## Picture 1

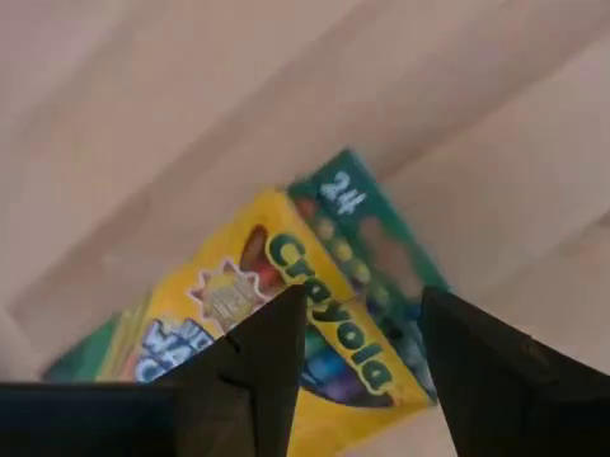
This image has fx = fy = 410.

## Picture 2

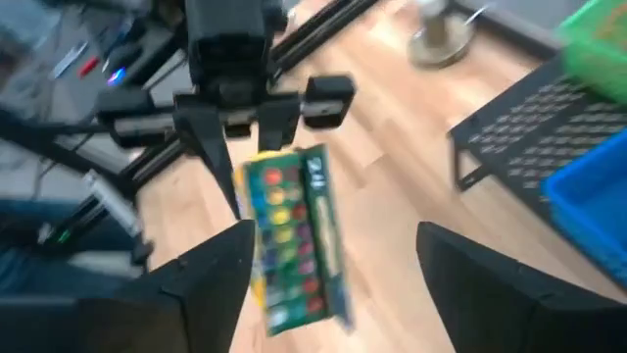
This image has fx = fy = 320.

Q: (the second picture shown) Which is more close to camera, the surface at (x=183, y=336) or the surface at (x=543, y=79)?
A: Of the surface at (x=183, y=336) and the surface at (x=543, y=79), the camera is closer to the surface at (x=183, y=336).
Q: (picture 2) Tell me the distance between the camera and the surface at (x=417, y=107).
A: The camera is separated from the surface at (x=417, y=107) by 507 millimetres.
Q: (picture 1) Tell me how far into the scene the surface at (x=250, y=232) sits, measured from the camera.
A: Looking through the camera, the surface at (x=250, y=232) is about 113 millimetres away.
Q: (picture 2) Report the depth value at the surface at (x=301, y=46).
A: The range from the camera to the surface at (x=301, y=46) is 675 millimetres.
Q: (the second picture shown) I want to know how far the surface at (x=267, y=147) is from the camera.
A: In camera coordinates, the surface at (x=267, y=147) has a depth of 233 millimetres.
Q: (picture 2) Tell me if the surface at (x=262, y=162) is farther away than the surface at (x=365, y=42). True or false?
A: False
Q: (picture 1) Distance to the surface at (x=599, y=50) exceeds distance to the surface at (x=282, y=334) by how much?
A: Relative to the camera, the surface at (x=599, y=50) is deeper than the surface at (x=282, y=334) by 34 millimetres.
